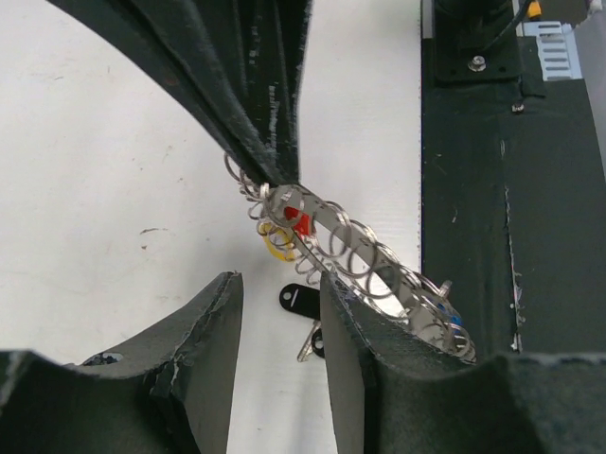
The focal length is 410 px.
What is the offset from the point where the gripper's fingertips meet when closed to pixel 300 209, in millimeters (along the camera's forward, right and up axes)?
(14, 8, 27)

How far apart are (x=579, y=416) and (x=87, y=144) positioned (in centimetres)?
46.7

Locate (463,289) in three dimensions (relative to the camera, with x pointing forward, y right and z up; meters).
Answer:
(0.297, 0.114, -0.045)

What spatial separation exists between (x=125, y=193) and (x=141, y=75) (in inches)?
5.87

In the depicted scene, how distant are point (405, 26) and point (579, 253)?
0.264 metres

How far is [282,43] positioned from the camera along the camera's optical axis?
0.479ft

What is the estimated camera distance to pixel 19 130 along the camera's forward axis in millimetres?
439

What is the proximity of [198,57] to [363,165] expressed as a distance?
247 millimetres

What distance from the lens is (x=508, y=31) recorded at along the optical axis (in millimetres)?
371

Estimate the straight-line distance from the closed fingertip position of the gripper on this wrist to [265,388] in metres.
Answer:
0.171

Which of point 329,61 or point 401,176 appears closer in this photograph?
point 401,176

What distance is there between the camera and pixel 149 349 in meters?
0.078

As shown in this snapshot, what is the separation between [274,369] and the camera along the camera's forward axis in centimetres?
29.5

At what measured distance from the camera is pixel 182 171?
383 mm

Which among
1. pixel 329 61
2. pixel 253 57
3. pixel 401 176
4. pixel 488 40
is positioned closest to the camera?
pixel 253 57

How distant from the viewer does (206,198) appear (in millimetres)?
367

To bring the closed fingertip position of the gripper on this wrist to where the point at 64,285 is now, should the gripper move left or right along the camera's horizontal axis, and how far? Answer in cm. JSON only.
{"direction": "left", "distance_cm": 20.4}

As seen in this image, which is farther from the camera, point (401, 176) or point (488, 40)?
point (488, 40)

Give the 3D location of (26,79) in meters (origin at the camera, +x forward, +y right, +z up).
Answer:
(0.472, -0.331, 0.176)

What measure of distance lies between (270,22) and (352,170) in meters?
0.220

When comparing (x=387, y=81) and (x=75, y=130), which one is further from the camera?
(x=75, y=130)

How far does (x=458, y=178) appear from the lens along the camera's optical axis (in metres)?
0.335

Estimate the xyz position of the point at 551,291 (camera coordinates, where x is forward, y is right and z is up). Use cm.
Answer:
(28.7, 17.0, -4.4)

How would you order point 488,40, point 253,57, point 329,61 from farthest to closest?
point 329,61
point 488,40
point 253,57

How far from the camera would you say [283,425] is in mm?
278

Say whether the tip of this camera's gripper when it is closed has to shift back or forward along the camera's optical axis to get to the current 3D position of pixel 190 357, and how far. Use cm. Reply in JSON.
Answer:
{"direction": "back", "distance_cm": 7.5}

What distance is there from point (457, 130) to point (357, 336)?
31.0 cm
